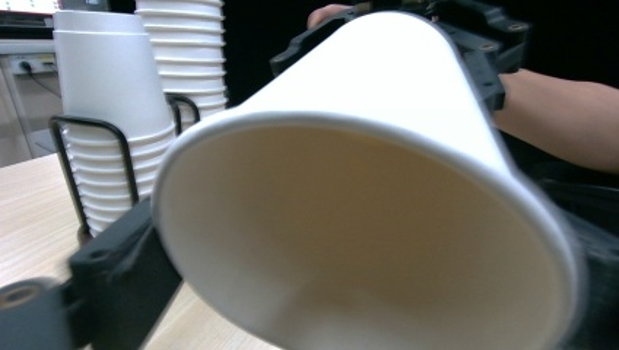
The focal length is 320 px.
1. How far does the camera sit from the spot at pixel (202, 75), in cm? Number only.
31.9
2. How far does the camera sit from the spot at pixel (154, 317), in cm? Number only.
7.2
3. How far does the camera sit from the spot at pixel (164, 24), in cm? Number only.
29.3
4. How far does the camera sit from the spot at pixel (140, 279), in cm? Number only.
6.5
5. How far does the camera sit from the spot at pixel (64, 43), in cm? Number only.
22.3
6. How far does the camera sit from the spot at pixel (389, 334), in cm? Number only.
7.5
